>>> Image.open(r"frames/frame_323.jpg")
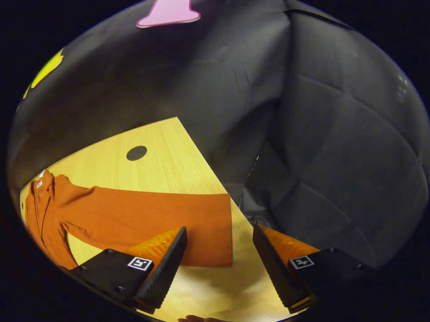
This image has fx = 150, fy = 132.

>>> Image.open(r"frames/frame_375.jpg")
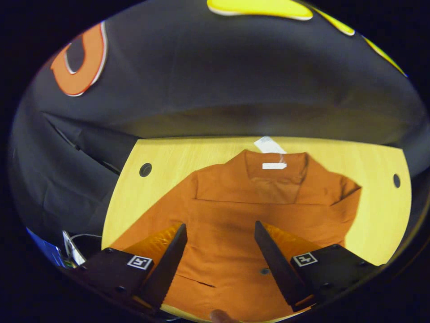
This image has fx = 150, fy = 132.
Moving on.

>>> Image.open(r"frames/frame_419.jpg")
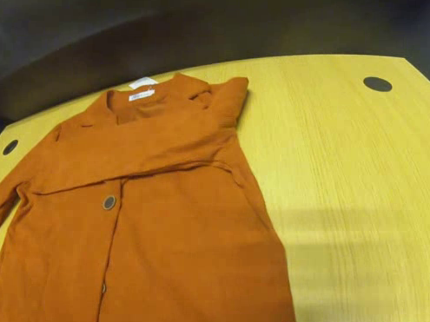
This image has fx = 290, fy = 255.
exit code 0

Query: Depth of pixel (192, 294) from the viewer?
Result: ~25.3 centimeters
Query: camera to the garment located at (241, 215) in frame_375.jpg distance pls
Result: ~28.5 centimeters
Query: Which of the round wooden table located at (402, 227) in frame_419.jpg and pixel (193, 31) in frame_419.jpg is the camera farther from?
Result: Pixel (193, 31) in frame_419.jpg
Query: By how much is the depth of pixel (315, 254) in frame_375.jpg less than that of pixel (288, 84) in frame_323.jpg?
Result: 29.8 centimeters
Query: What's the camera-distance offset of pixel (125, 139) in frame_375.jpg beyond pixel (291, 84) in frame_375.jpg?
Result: ~35.4 centimeters
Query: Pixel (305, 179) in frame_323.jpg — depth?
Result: ~41.9 centimeters
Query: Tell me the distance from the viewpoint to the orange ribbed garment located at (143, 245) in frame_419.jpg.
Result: ~30.7 centimeters
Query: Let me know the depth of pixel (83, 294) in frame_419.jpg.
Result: ~27.2 centimeters
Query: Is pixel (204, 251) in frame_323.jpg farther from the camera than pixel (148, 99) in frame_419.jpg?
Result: No
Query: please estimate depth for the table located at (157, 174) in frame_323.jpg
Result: ~26.5 centimeters
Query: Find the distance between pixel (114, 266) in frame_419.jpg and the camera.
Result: ~29.2 centimeters
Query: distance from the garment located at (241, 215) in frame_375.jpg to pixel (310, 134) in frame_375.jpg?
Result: ~30.3 centimeters
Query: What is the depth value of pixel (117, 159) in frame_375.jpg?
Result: ~60.6 centimeters
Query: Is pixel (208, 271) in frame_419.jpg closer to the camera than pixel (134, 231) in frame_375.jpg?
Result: Yes
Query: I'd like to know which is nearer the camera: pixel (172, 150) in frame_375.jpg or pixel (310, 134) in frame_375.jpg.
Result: Pixel (310, 134) in frame_375.jpg
